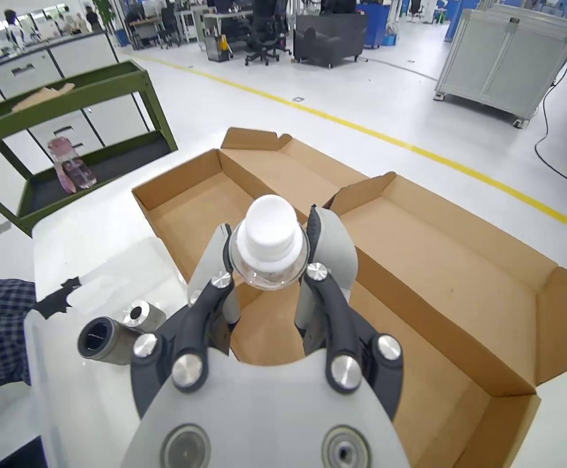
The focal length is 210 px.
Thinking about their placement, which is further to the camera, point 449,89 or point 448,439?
point 449,89

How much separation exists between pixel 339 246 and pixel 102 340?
14.04 inches

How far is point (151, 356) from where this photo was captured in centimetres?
6.5

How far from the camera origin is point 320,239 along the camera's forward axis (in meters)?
0.104

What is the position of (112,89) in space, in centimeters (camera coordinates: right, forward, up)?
(-52.3, 64.6, 44.0)

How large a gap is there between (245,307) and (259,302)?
0.93 inches

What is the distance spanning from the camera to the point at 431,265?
0.307 m

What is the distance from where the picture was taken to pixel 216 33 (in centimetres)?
377.7

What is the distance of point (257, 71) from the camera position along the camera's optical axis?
3.304m

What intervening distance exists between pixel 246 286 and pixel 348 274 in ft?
0.748

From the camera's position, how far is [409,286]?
0.874 feet

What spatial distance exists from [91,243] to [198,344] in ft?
1.758

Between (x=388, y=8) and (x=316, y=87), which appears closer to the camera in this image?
(x=316, y=87)

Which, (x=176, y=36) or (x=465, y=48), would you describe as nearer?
(x=465, y=48)

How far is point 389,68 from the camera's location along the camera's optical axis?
125.95 inches

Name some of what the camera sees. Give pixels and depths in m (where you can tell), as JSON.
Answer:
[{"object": "clear tray", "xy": [111, 265]}, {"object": "metal cylinder", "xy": [141, 315], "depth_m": 0.290}, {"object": "white cap", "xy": [269, 240], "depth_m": 0.083}, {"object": "pink bottle", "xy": [73, 170], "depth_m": 0.843}, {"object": "green rack", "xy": [88, 102], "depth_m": 0.627}]

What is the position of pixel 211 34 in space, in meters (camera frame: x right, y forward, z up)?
(-1.204, 3.824, 3.643)

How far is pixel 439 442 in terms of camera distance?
21.3cm
